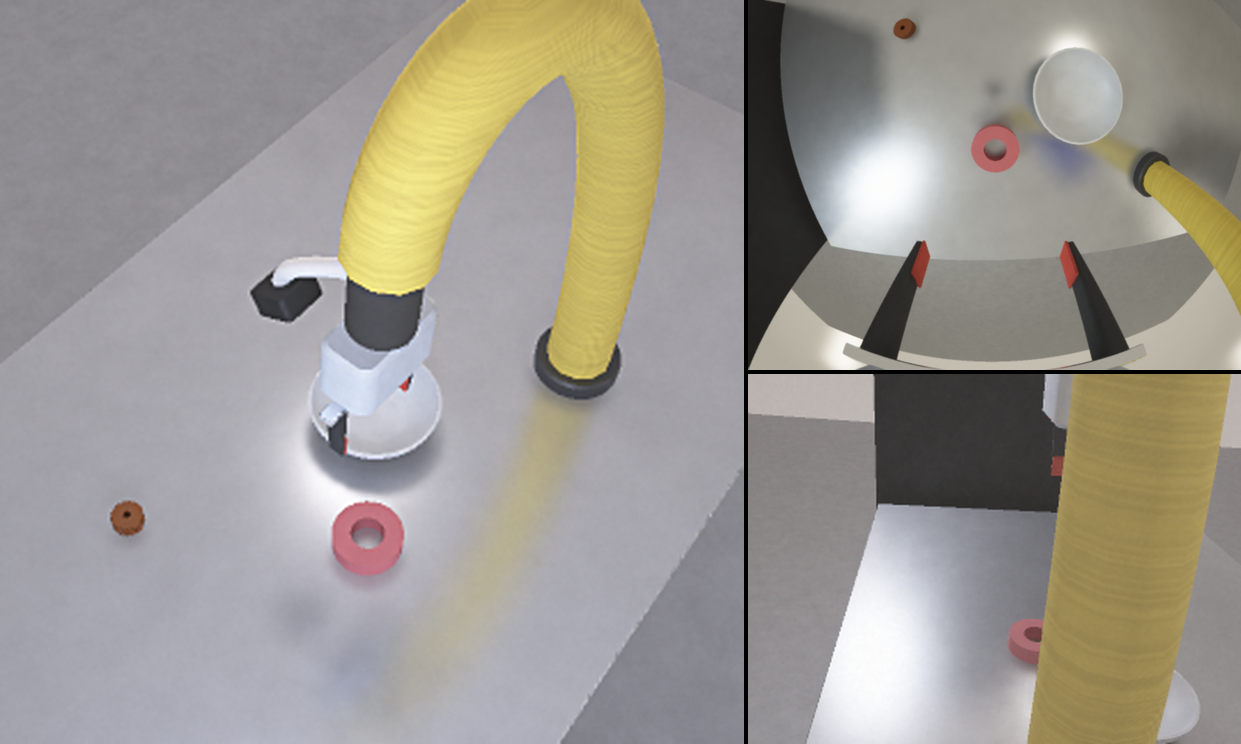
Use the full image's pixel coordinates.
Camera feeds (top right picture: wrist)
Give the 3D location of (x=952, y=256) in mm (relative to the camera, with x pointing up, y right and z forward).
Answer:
(-150, -87, 396)

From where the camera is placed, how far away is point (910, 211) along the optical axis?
34.5 cm

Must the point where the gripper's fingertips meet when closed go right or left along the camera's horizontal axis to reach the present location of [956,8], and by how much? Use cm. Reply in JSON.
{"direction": "left", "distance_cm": 5.3}

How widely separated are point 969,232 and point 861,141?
254mm

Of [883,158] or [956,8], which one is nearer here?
[956,8]

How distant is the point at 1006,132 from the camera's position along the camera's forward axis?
0.26m

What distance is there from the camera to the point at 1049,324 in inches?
80.00

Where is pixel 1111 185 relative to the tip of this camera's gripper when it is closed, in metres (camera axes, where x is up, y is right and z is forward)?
(0.033, 0.213, 0.220)

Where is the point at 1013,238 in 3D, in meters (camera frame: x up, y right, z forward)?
(-0.102, 0.036, 0.372)

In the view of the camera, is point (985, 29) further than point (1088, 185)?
No

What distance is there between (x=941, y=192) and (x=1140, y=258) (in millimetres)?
2058

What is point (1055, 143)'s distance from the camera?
0.29 metres

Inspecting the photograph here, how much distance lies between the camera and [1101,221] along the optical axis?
1.174 ft

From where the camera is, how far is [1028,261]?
1443 mm

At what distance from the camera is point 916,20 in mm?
202

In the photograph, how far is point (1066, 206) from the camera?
340 mm

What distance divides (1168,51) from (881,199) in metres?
0.60

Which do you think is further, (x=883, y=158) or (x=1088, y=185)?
(x=1088, y=185)

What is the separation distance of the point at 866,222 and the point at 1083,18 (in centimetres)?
53.9

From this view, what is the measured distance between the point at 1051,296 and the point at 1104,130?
75.00 inches

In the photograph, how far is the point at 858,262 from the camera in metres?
1.52

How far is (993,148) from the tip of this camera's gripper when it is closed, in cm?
21.1

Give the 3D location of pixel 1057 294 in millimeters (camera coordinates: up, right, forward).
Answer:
(-1078, 624, 1690)

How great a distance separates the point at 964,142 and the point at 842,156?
239mm
